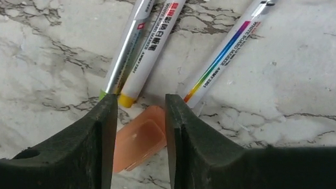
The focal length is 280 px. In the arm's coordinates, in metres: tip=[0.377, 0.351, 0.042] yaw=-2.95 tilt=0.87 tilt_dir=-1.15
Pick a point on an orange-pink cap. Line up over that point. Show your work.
Orange-pink cap: pixel (140, 140)
Going straight down, the gripper lands at: (153, 93)
Gap right in the image ≈ -0.003 m
Gap up in the image ≈ -0.024 m
Image right, in the arm's axes = (cos(yaw), sin(yaw)) = (cos(-2.95), sin(-2.95)) = (-0.982, -0.190)
Image up, in the arm's axes = (-sin(yaw), cos(yaw)) = (0.190, -0.982)
Move = gap right * image right + gap up * image up = -0.003 * (-0.982, -0.190) + (-0.024) * (0.190, -0.982) = (-0.002, 0.024) m
Target = tip + move = (0.377, 0.351) + (-0.002, 0.024) = (0.375, 0.375) m
Length of the move = sqrt((-0.002)^2 + 0.024^2) = 0.024 m
Lined up already (within 0.02 m)? 0.024 >= 0.02, so no
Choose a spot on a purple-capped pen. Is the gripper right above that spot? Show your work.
Purple-capped pen: pixel (257, 14)
Going straight down, the gripper lands at: (153, 93)
Gap right in the image ≈ 0.060 m
Gap up in the image ≈ 0.044 m
Image right, in the arm's axes = (cos(yaw), sin(yaw)) = (cos(-2.95), sin(-2.95)) = (-0.982, -0.190)
Image up, in the arm's axes = (-sin(yaw), cos(yaw)) = (0.190, -0.982)
Move = gap right * image right + gap up * image up = 0.060 * (-0.982, -0.190) + 0.044 * (0.190, -0.982) = (-0.051, -0.055) m
Target = tip + move = (0.377, 0.351) + (-0.051, -0.055) = (0.326, 0.296) m
Length of the move = sqrt((-0.051)^2 + (-0.055)^2) = 0.075 m
Lined up (within 0.02 m)? 0.075 >= 0.02, so no
